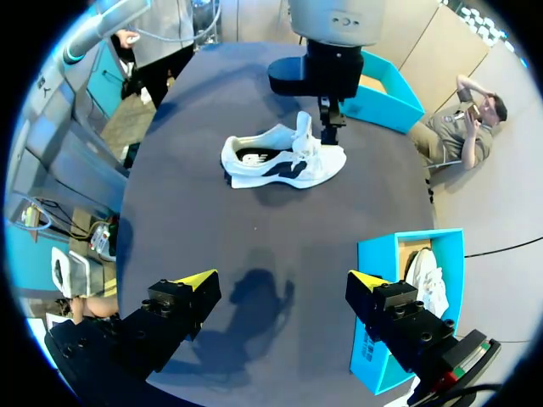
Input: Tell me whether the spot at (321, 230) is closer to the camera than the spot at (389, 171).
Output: yes
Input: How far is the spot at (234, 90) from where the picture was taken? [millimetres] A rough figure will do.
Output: 499
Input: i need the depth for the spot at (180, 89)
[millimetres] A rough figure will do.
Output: 486
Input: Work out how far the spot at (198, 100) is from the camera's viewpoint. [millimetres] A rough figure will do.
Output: 474
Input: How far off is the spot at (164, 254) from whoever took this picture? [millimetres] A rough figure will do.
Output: 344
